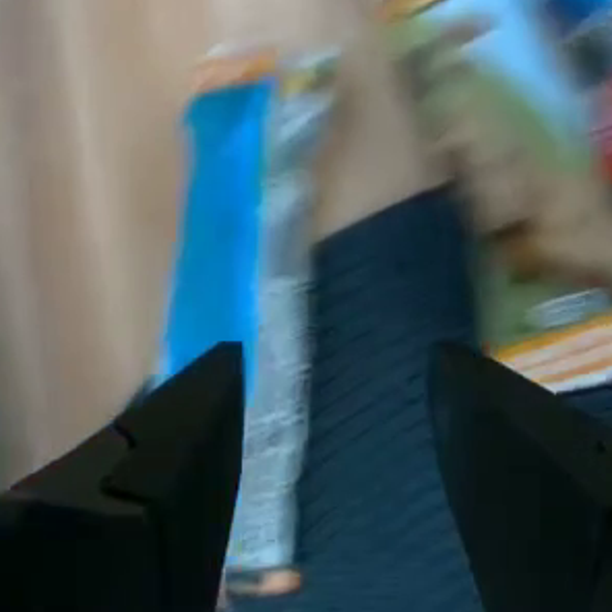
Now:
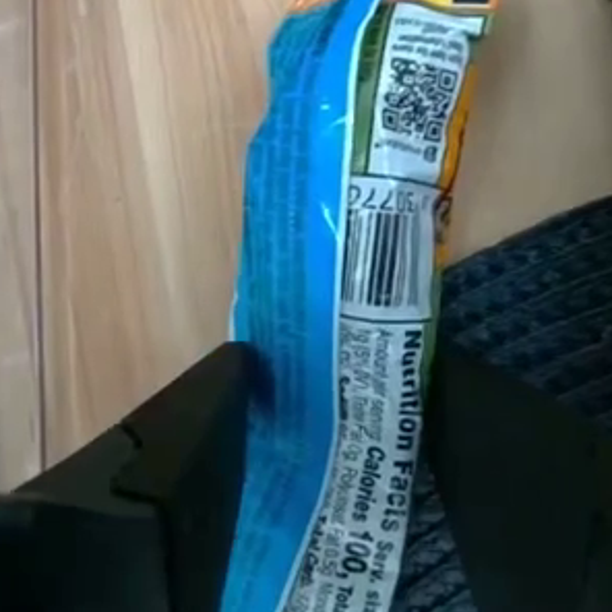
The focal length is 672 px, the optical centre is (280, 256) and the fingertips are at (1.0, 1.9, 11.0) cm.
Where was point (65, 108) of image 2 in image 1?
[28, 118]
